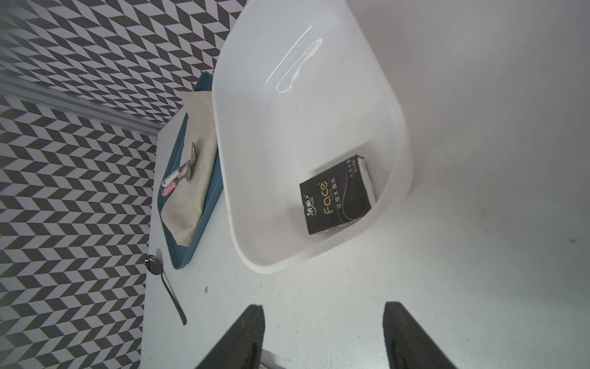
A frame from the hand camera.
forward gap from the gripper tips along the tool axis to the blue tray near (181,254) - 22.9 centimeters.
forward gap from the gripper tips along the tool axis to the beige cloth near (183,206) - 26.2 centimeters.
lateral correction for the beige cloth near (183,206) - Left.
required lateral move for the blue tray near (181,254) - Left.
